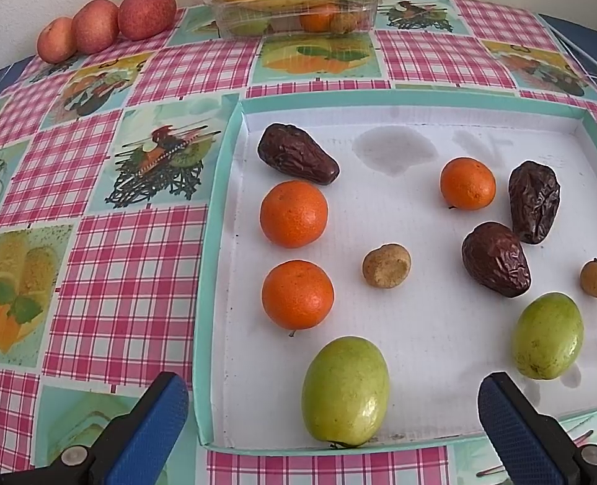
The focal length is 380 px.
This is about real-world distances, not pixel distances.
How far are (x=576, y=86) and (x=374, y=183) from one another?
0.278 m

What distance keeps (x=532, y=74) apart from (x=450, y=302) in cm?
27.8

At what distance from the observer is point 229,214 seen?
23.6 cm

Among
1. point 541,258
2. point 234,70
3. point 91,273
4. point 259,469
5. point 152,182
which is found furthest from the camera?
point 234,70

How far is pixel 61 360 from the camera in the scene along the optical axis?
0.204m

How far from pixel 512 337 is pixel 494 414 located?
115 millimetres

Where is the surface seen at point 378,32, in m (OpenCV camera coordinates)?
(0.082, -0.233, 0.367)

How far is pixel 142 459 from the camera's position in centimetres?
7.5

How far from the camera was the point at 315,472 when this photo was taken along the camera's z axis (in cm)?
16.1

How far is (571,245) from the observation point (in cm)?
20.9

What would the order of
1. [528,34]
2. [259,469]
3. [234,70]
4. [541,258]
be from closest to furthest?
1. [259,469]
2. [541,258]
3. [234,70]
4. [528,34]

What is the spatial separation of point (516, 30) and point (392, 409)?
476mm

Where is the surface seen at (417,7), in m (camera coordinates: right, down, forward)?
(0.145, -0.307, 0.408)

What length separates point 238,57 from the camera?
350 millimetres

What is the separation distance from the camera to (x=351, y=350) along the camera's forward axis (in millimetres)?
161

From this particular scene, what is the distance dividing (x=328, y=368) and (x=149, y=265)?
0.140m

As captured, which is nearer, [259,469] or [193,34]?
[259,469]

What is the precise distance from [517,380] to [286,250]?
15.3 cm

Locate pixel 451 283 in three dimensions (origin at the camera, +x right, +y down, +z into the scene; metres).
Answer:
(0.088, 0.023, 0.205)

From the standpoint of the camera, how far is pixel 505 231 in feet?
0.618

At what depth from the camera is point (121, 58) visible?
1.303 feet

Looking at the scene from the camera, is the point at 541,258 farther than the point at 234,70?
No

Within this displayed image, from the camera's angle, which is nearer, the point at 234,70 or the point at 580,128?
the point at 580,128
